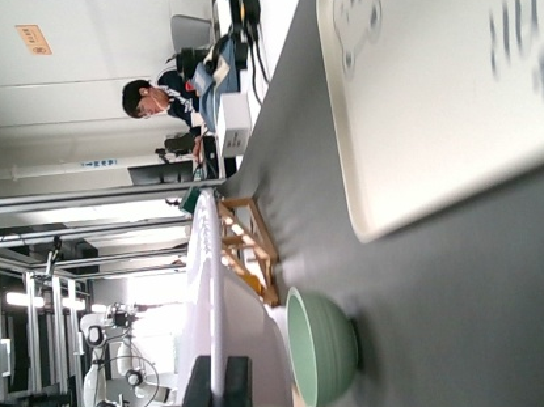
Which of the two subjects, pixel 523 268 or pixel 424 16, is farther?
pixel 424 16

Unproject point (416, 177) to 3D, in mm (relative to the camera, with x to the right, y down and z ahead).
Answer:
(102, -18, 365)

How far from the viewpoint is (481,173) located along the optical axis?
0.288 meters

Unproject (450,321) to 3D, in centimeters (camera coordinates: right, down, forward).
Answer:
(12.0, 8.0, 34.5)

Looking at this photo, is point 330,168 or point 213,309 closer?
point 213,309

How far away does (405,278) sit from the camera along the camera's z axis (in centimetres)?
40.6

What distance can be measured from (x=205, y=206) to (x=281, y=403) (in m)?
0.098

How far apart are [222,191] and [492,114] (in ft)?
4.306

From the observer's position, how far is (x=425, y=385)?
39.0 cm

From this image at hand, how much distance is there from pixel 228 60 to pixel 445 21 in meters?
1.011

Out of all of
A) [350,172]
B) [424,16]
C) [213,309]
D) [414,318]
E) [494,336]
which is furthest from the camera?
[350,172]

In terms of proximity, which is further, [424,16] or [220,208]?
[220,208]

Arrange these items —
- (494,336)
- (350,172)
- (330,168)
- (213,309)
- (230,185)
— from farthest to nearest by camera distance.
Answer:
(230,185), (330,168), (350,172), (494,336), (213,309)

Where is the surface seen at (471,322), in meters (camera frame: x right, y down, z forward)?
(0.124, 0.075, 0.320)

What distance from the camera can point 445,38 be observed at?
313 millimetres

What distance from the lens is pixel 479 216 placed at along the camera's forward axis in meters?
0.301

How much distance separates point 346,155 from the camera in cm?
48.6

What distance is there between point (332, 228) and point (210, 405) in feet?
1.535

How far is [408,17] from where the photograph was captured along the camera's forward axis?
35.5 centimetres

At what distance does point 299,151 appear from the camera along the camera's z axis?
2.316ft

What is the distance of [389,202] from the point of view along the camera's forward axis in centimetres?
41.5

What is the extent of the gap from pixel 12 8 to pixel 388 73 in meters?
3.686

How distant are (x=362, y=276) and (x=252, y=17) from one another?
0.634 meters
